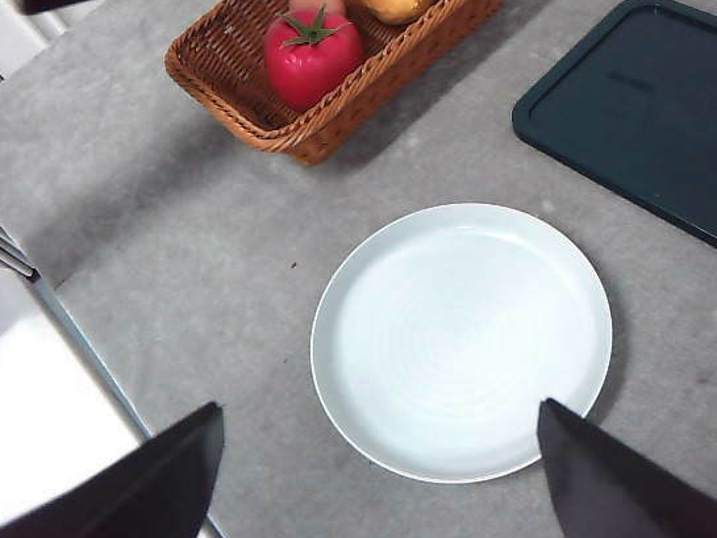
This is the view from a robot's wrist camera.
> Is the empty white plate at (462,338) out past 500 millimeters from the camera? (yes/no)
No
> How long would a straight line from the empty white plate at (462,338) to the tomato at (313,55) be?
255 millimeters
> What is the Euclidean distance between pixel (8,375) and pixel (251,9)?
373 millimeters
> Okay, the tomato at (313,55) versus pixel (617,492): which one's closer to the camera?
Pixel (617,492)
> Compare the depth of pixel (309,461) and pixel (678,530); which is closer to the camera?
Pixel (678,530)
